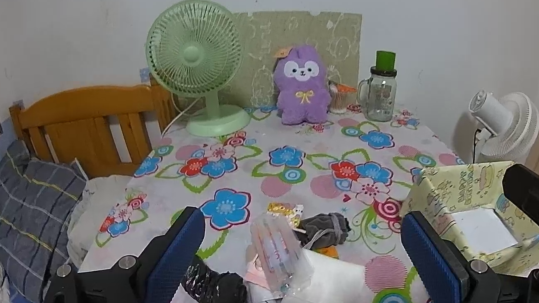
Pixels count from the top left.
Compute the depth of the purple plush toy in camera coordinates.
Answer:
Maybe 64.5 cm.
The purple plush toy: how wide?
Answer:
I'd put it at 12.5 cm.
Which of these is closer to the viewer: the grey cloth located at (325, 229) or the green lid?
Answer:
I'd say the grey cloth.
